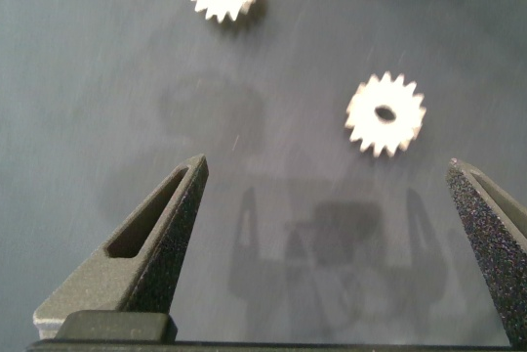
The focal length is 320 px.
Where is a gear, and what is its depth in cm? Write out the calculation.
Location: (384, 94)
Edge pixels: (351, 99), (420, 129)
Size in the image = sqrt((420 - 351)**2 + (129 - 99)**2) = 75 px
True size ~ 4.2 cm
Distance from the camera = focal length * true size / size in the image = 320 * 4.2 / 75 = 17.9 cm
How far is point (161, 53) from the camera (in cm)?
21.2
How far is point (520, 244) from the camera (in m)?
0.08
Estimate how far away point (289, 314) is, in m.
0.19
